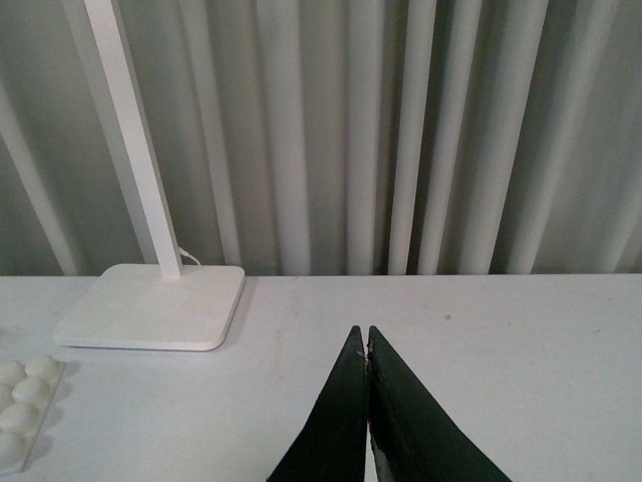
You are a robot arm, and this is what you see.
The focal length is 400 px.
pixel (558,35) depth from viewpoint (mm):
459
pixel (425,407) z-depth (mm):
71
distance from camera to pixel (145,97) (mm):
524
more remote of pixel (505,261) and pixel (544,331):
pixel (505,261)
